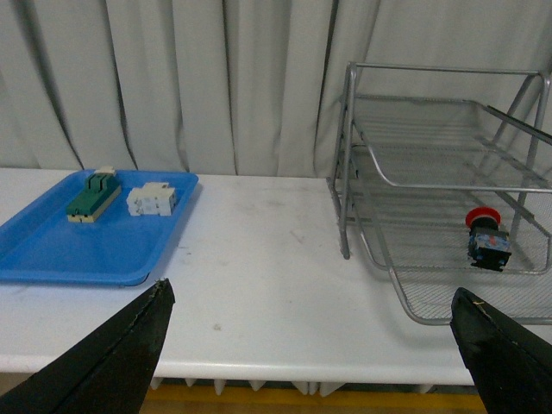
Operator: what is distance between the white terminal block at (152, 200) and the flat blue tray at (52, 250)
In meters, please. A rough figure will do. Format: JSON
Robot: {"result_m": 0.17}
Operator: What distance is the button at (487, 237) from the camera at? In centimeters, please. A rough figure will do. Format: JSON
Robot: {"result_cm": 38}
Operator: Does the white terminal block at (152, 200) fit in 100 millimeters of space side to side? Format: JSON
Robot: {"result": true}
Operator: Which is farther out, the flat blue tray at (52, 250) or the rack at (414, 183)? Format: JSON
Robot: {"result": "flat blue tray"}
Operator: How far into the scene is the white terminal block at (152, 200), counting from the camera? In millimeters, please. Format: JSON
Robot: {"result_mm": 620}
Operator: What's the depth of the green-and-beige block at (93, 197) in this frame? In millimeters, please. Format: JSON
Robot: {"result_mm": 640}
